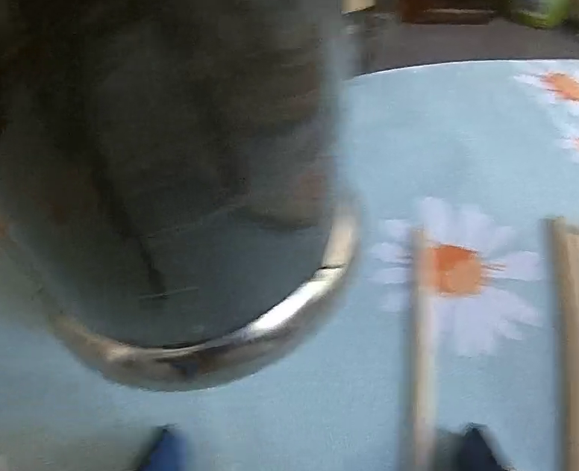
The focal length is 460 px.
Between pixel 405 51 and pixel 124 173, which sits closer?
pixel 124 173

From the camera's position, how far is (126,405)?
0.125 metres

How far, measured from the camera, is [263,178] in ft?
0.297

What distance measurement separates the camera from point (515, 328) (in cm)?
13.3

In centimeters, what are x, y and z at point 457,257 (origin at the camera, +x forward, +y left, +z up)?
(15.1, -5.7, -0.6)

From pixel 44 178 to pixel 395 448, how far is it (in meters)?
0.107

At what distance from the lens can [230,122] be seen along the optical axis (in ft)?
0.251

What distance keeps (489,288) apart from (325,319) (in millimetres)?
56

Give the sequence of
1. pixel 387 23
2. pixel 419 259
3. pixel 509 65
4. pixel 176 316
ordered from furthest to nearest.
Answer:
pixel 387 23 → pixel 509 65 → pixel 419 259 → pixel 176 316

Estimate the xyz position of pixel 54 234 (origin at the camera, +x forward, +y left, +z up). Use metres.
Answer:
(0.085, 0.048, 0.002)

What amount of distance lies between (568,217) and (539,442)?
9.5 centimetres

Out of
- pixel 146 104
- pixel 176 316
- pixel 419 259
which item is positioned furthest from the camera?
pixel 419 259

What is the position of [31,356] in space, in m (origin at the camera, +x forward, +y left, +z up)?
(0.137, 0.089, -0.038)

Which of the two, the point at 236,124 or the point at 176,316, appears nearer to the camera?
the point at 236,124

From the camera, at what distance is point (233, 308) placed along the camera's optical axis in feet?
0.388

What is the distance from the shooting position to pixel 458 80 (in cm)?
21.9

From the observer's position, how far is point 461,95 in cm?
21.1

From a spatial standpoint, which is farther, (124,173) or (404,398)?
(404,398)

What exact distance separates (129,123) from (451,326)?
111 mm

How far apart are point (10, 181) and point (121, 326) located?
55 millimetres

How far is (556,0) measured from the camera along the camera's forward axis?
0.257 m

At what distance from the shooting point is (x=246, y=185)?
8.9 centimetres

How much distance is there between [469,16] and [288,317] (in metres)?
0.246
